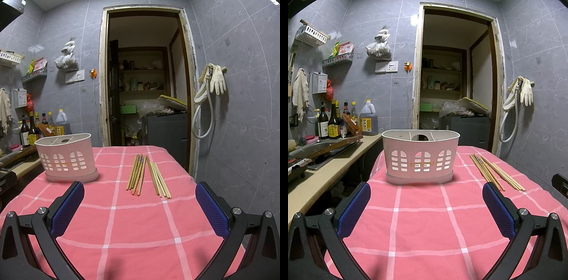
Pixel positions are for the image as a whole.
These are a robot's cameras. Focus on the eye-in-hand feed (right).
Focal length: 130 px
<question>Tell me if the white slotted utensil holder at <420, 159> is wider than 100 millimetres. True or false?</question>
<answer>true</answer>
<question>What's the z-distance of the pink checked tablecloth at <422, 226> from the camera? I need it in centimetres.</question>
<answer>Around 19.7 centimetres.</answer>
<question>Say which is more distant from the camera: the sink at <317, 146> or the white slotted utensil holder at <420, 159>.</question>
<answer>The farther one is the sink.</answer>
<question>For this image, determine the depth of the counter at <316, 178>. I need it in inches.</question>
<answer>It's about 11.2 inches away.</answer>
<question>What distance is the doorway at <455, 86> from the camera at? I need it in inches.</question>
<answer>Roughly 83.5 inches.</answer>
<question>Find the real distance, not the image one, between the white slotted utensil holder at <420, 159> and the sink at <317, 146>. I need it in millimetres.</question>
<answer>Best guess: 694 millimetres.</answer>
